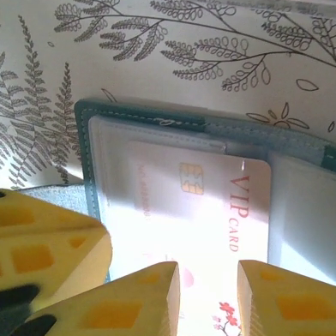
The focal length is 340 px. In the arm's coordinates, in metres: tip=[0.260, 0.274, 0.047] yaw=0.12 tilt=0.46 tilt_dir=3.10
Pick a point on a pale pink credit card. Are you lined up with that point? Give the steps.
Pale pink credit card: at (202, 191)
Spot straight below the gripper: (241, 226)
Gap right in the image ≈ -0.015 m
Gap up in the image ≈ 0.010 m
Image right, in the arm's axes = (cos(yaw), sin(yaw)) = (cos(0.12), sin(0.12)) = (0.993, 0.120)
Image up, in the arm's axes = (-sin(yaw), cos(yaw)) = (-0.120, 0.993)
Move = gap right × image right + gap up × image up = -0.015 × (0.993, 0.120) + 0.010 × (-0.120, 0.993) = (-0.016, 0.008) m
Goal = tip + move = (0.260, 0.274) + (-0.016, 0.008) = (0.244, 0.282) m
Distance to move = √((-0.016)² + 0.008²) = 0.018 m
Lined up (within 0.02 m)? 0.018 < 0.02, so yes
